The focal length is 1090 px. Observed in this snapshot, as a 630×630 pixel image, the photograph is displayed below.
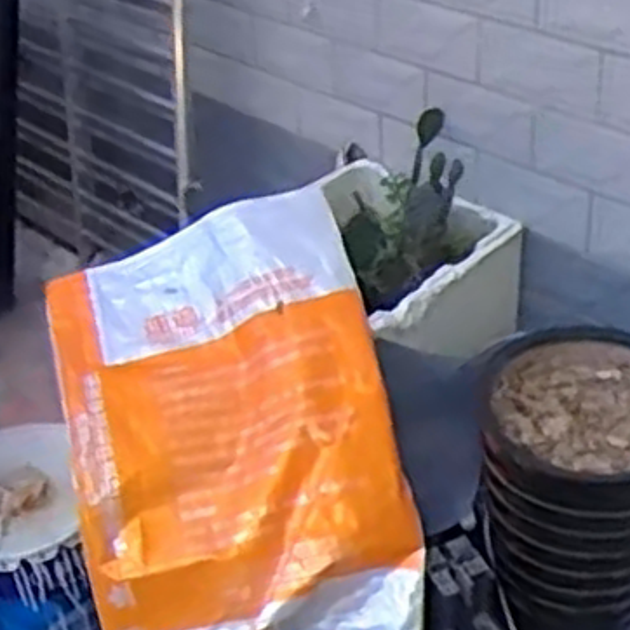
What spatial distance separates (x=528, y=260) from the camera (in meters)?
2.060

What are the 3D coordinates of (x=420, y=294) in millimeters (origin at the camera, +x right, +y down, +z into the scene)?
(185, -35, 1927)

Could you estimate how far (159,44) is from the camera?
102.01 inches

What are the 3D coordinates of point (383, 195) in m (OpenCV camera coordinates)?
(0.138, -0.240, 2.198)

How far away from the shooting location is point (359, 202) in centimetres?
210.4

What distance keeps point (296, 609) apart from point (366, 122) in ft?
3.297

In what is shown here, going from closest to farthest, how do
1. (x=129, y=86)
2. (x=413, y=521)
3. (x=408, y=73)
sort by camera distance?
(x=413, y=521) < (x=408, y=73) < (x=129, y=86)

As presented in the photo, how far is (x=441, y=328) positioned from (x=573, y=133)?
16.23 inches

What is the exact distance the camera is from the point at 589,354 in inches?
66.12

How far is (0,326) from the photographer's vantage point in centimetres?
287.4

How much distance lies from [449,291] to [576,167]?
314mm

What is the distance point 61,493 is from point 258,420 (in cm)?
34.6

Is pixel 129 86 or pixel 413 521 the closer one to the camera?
pixel 413 521

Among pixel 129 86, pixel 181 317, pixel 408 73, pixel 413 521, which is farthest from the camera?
pixel 129 86

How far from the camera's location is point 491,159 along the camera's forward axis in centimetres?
204.4

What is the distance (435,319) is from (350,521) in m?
0.435

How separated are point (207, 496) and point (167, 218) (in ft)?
4.053

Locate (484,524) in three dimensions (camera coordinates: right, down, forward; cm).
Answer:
(26.5, 32.7, 171.5)

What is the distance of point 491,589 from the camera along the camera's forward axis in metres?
1.745

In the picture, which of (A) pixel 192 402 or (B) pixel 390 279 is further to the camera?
(B) pixel 390 279

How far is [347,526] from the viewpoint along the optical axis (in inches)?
65.51

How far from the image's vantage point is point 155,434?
1802 millimetres

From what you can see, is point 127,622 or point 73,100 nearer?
point 127,622
